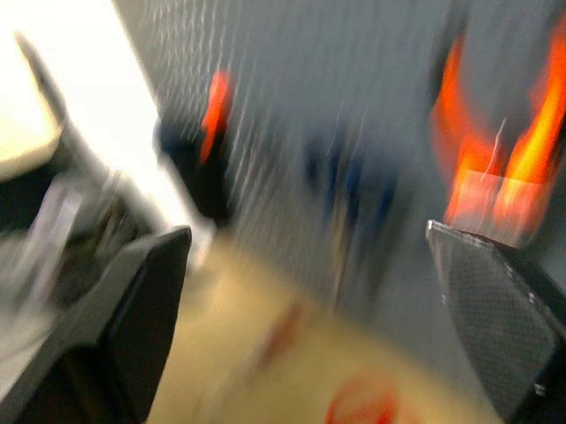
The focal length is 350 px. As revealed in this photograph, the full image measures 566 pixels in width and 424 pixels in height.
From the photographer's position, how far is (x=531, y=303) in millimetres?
64

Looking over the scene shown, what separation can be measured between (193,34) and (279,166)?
16.7 centimetres

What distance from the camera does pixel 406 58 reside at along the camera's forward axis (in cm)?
21.4

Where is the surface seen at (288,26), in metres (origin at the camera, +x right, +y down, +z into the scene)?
(0.007, -0.142, 0.268)

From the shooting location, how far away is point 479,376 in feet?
0.257

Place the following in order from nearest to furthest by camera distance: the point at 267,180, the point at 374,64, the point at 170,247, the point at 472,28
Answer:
the point at 170,247 → the point at 472,28 → the point at 374,64 → the point at 267,180

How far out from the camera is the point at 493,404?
0.073 meters

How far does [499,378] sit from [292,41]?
0.265 meters

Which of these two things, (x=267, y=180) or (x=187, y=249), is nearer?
(x=187, y=249)

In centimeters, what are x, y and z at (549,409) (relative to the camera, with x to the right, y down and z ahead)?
(4.8, 3.6, 6.2)

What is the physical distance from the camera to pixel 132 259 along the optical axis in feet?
0.246

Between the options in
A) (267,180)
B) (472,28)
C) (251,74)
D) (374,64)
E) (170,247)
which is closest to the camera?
(170,247)

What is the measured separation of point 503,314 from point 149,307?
7.4 cm

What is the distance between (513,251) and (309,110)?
240mm

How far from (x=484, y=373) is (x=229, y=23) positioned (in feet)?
1.083

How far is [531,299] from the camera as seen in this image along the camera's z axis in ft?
0.210

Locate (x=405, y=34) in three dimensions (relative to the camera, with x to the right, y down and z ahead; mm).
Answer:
(75, -106, 207)

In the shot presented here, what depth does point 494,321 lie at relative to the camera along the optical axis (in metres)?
0.073

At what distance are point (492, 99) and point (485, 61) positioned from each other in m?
0.020

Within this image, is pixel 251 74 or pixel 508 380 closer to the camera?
pixel 508 380

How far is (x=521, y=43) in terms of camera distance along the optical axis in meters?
0.168

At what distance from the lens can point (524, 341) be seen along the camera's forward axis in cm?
6.5

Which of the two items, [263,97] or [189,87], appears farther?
[189,87]
